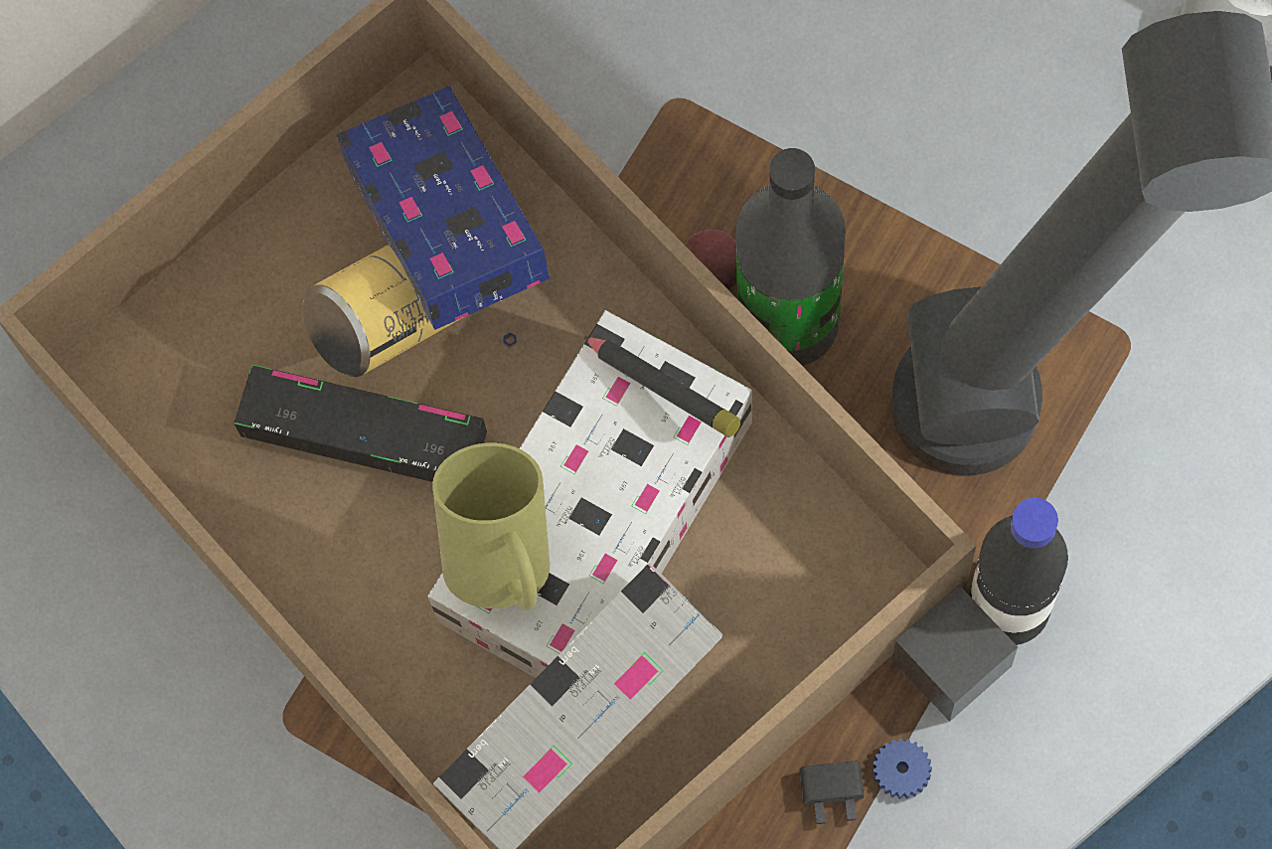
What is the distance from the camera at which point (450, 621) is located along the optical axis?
228.6cm

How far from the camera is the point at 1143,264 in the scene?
7.823ft

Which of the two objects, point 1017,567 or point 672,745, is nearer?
point 1017,567

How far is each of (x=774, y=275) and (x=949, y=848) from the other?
429 mm

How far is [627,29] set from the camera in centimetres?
245.8

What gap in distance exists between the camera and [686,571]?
232.3cm

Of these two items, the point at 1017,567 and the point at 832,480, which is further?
the point at 832,480

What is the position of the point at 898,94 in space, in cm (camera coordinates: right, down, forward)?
(20.1, -25.2, 243.3)

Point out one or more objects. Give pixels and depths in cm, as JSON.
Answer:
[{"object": "box", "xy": [578, 709], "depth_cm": 215.4}, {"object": "can", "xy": [366, 314], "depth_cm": 228.2}]

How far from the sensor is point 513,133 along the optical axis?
95.18 inches

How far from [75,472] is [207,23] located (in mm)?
374

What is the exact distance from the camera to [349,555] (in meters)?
2.336

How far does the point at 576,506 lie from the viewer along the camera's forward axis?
7.409 ft

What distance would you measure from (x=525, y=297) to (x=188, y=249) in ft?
0.854

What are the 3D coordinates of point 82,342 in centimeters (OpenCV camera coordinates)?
(-41.7, -6.2, 239.4)

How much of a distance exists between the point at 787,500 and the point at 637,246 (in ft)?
0.715

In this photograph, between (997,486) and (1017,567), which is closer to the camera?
(1017,567)

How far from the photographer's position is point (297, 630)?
232.1 cm
